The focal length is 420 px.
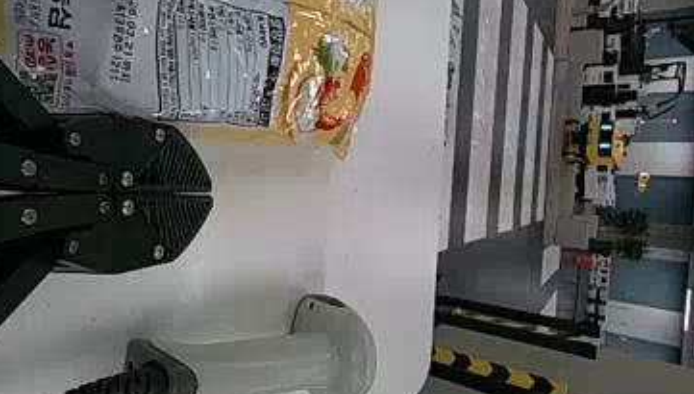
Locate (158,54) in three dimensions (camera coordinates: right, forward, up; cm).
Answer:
(-7.4, 16.1, 5.6)

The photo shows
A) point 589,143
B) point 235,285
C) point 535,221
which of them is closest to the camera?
point 235,285

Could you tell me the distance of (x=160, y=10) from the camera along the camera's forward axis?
0.16 meters

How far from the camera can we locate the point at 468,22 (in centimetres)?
276.3

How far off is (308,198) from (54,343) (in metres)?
0.19

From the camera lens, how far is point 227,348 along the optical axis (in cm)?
22.6

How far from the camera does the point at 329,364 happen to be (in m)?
0.26

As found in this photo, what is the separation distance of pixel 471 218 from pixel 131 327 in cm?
312.8

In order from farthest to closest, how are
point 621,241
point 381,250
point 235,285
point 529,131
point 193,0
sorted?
point 621,241 > point 529,131 > point 381,250 > point 235,285 > point 193,0

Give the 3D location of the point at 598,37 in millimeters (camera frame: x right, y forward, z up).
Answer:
(3439, 5669, 2183)

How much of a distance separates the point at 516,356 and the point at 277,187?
2.30 metres

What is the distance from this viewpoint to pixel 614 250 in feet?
36.09

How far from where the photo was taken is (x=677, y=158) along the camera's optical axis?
32.761 ft

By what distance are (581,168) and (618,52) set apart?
2.17 metres

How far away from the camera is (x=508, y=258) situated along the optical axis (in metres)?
4.28

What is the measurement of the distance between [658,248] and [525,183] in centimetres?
838.1

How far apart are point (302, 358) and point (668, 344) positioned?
13.39 metres

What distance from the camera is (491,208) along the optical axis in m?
3.58

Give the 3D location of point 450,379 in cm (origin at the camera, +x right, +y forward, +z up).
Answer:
(34.2, 138.4, -60.2)

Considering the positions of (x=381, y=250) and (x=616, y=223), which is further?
(x=616, y=223)

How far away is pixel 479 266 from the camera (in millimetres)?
3425

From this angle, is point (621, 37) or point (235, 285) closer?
point (235, 285)

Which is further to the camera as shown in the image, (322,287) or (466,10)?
(466,10)
